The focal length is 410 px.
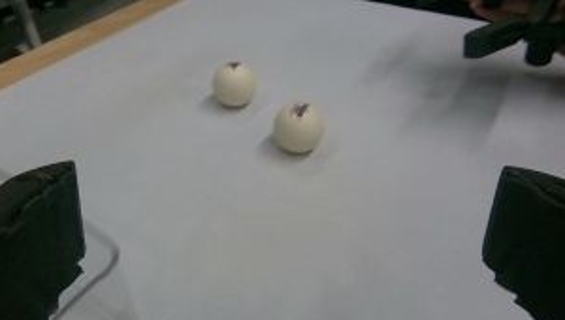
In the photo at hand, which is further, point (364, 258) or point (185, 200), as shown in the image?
point (185, 200)

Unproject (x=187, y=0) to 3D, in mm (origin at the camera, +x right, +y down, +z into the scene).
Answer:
(-141, -235, 591)

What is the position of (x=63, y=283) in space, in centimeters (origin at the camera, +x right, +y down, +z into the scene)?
(-4.4, 2.5, 7.7)

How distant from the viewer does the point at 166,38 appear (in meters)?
0.491

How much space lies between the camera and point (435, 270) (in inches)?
10.16

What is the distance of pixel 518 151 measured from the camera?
0.349 metres

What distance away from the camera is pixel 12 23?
6.181 feet

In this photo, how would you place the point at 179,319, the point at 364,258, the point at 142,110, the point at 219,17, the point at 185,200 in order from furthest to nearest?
the point at 219,17
the point at 142,110
the point at 185,200
the point at 364,258
the point at 179,319

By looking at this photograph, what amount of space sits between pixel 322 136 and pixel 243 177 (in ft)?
0.277

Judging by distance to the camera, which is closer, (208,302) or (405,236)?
(208,302)

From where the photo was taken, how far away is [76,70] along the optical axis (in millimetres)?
426

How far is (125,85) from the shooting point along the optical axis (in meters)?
0.407

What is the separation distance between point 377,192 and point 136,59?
0.308 m

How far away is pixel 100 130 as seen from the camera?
34.7 cm

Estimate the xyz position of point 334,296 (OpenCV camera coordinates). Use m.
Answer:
(0.029, 0.079, 0.240)

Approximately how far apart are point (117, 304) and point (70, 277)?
101 millimetres

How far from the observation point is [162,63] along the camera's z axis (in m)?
0.444

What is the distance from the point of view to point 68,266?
7.9 centimetres

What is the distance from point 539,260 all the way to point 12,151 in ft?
1.200

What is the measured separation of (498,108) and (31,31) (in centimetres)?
179.2

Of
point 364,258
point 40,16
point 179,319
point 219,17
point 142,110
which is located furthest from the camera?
point 40,16

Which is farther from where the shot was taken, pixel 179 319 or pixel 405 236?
pixel 405 236

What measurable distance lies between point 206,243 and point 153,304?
0.168 ft
